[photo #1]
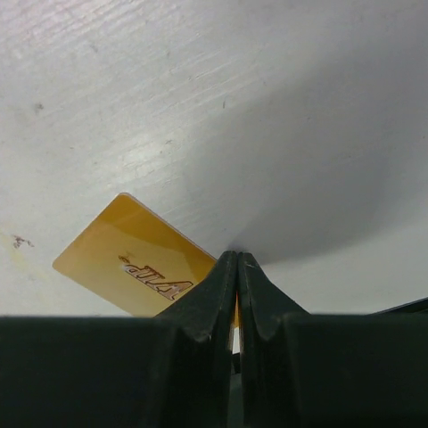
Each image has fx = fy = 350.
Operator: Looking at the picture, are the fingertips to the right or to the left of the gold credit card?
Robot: right
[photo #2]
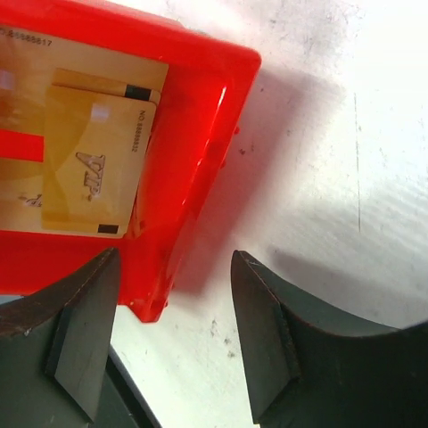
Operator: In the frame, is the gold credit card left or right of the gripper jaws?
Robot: left
